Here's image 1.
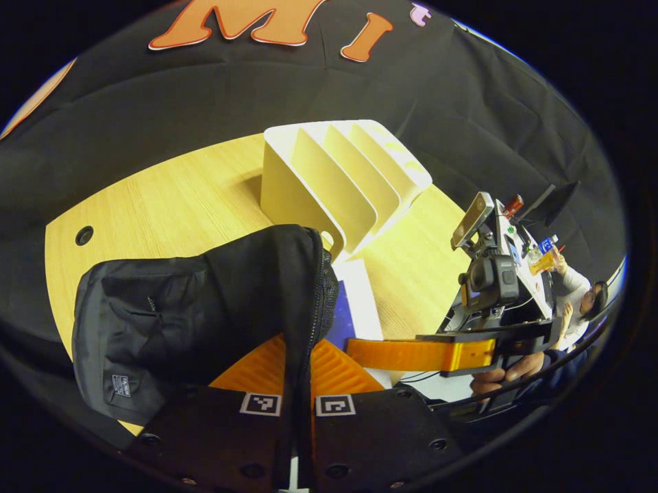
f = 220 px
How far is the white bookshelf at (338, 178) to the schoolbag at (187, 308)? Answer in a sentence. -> Measured point to point, the white bookshelf at (338, 178) and the schoolbag at (187, 308) are 12.3 in apart.
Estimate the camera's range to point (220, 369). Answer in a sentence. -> The depth of point (220, 369) is 8.3 in.
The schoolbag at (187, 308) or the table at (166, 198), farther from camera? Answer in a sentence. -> Given the schoolbag at (187, 308) and the table at (166, 198), the farther one from the lens is the table.
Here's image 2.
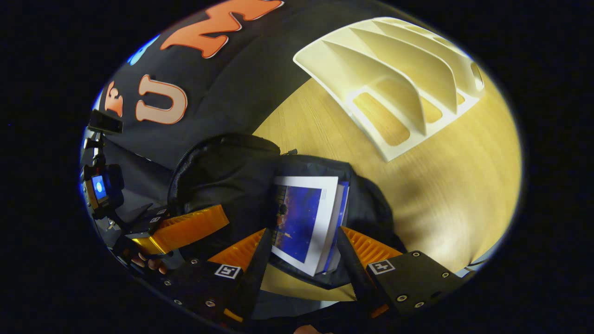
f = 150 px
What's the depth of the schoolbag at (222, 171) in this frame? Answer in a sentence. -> The schoolbag at (222, 171) is at a depth of 6.2 in.
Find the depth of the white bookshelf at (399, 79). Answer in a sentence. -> Along the camera's viewing axis, the white bookshelf at (399, 79) is 8.5 in out.
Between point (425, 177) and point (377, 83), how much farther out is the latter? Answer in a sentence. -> With point (425, 177) set to zero depth, point (377, 83) sits at 4.1 in.
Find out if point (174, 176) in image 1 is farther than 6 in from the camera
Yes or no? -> yes
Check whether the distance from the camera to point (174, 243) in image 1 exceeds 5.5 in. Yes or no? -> yes
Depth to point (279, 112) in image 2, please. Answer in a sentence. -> The range from the camera to point (279, 112) in image 2 is 22.8 in.
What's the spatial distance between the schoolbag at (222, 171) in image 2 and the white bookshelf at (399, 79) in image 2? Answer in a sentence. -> The direct distance between the schoolbag at (222, 171) in image 2 and the white bookshelf at (399, 79) in image 2 works out to 15.7 in.
